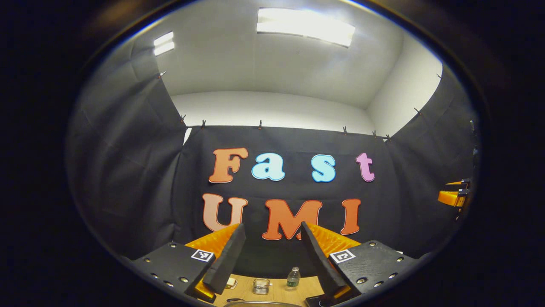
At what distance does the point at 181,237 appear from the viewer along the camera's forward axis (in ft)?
2.05

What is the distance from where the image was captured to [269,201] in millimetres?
816

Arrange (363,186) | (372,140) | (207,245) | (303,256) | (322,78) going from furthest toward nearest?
(322,78) → (372,140) → (363,186) → (303,256) → (207,245)

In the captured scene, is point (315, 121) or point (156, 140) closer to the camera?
point (156, 140)

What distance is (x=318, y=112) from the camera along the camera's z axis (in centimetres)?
224.5

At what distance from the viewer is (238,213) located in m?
0.78

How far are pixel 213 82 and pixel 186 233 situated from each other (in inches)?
118.04

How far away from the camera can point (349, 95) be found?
88.01 inches

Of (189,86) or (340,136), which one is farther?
(189,86)

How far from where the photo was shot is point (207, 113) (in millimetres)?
2173

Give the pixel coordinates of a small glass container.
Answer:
(261, 286)

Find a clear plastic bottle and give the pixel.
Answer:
(293,277)

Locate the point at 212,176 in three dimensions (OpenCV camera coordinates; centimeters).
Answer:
(-44.0, 17.0, 92.5)

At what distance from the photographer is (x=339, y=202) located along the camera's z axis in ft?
2.61

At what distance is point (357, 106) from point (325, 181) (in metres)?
2.65

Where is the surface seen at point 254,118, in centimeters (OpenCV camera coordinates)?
(-27.9, -69.0, 211.6)

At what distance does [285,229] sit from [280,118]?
1.85 metres

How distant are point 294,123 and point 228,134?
48.99 inches

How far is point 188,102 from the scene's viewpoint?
92.99 inches
